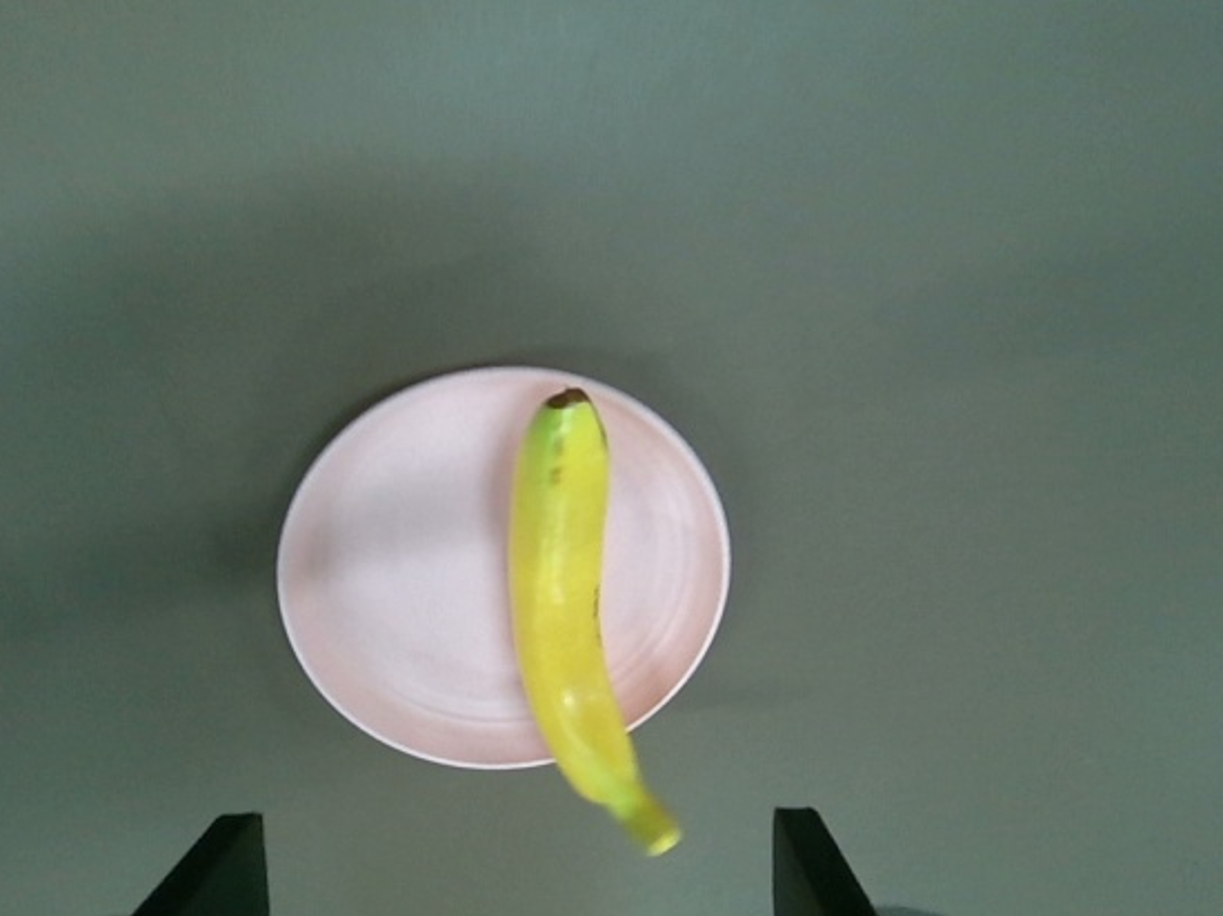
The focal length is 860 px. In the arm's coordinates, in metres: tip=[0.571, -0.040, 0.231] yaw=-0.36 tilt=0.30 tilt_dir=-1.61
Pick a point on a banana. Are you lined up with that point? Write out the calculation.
Banana: at (563, 459)
Going straight down, the gripper lands at: (495, 451)
Gap right in the image ≈ 0.026 m
Gap up in the image ≈ 0.008 m
Image right, in the arm's axes = (cos(yaw), sin(yaw)) = (cos(-0.36), sin(-0.36)) = (0.936, -0.352)
Image up, in the arm's axes = (-sin(yaw), cos(yaw)) = (0.352, 0.936)
Move = gap right × image right + gap up × image up = 0.026 × (0.936, -0.352) + 0.008 × (0.352, 0.936) = (0.027, -0.002) m
New position = tip + move = (0.571, -0.040) + (0.027, -0.002) = (0.598, -0.042) m
Length of the move = √(0.027² + (-0.002)²) = 0.027 m
Lined up (within 0.02 m)? 0.027 ≥ 0.02, so no
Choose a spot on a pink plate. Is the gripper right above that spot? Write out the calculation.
Pink plate: at (396, 525)
Going straight down, the gripper lands at: (495, 451)
Gap right in the image ≈ -0.045 m
Gap up in the image ≈ -0.034 m
Image right, in the arm's axes = (cos(yaw), sin(yaw)) = (cos(-0.36), sin(-0.36)) = (0.936, -0.352)
Image up, in the arm's axes = (-sin(yaw), cos(yaw)) = (0.352, 0.936)
Move = gap right × image right + gap up × image up = -0.045 × (0.936, -0.352) + (-0.034) × (0.352, 0.936) = (-0.054, -0.016) m
New position = tip + move = (0.571, -0.040) + (-0.054, -0.016) = (0.517, -0.056) m
Length of the move = √((-0.054)² + (-0.016)²) = 0.056 m
Lined up (within 0.02 m)? 0.056 ≥ 0.02, so no
